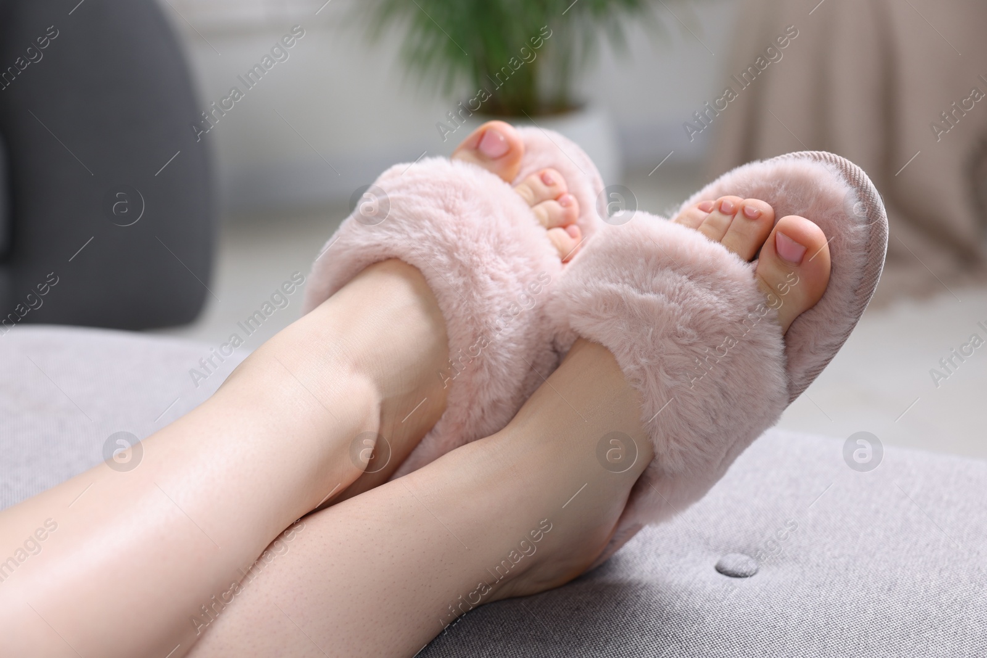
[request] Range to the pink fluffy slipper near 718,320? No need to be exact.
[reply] Roughly 58 cm
